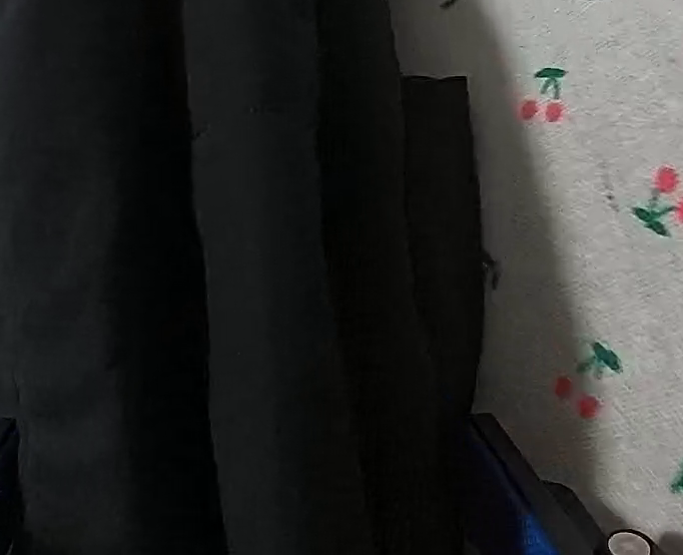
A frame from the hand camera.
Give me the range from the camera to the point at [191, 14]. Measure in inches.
4.4
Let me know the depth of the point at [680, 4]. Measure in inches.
4.3
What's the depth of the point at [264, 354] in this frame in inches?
3.6
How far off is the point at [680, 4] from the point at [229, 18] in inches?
3.8
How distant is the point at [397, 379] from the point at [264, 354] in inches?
1.2
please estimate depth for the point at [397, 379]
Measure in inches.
4.4
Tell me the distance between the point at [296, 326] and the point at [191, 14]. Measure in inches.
2.6
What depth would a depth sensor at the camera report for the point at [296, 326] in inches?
3.7
